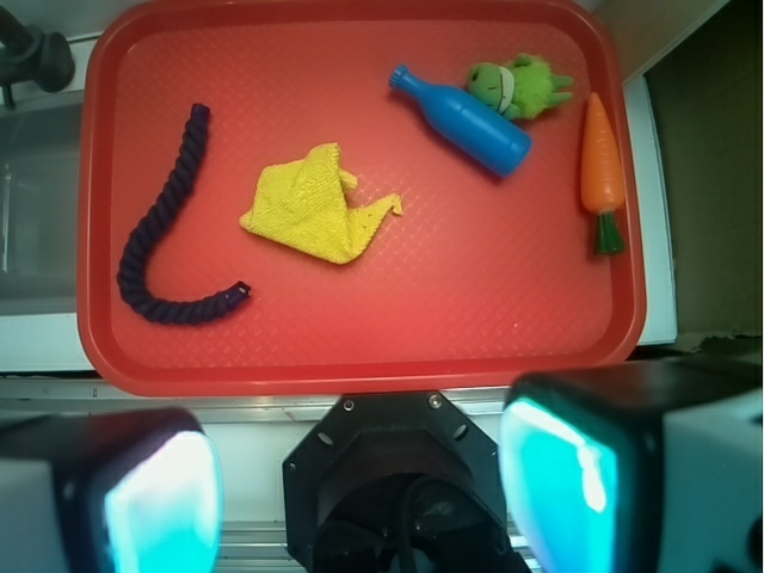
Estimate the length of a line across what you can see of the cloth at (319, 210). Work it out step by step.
True span ≈ 8.4 cm
Edges: (267, 166), (365, 249)
Span in the image = √((365 - 267)² + (249 - 166)²) = 128 px
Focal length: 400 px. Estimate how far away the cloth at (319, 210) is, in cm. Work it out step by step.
Distance = focal length × true span / span in the image = 400 × 8.4 / 128 = 26.2 cm
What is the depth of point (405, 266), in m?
0.284
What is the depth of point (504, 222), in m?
0.287
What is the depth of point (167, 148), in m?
0.285
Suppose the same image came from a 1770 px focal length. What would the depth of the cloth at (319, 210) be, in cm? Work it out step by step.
Distance = focal length × true span / span in the image = 1770 × 8.4 / 128 = 116.2 cm
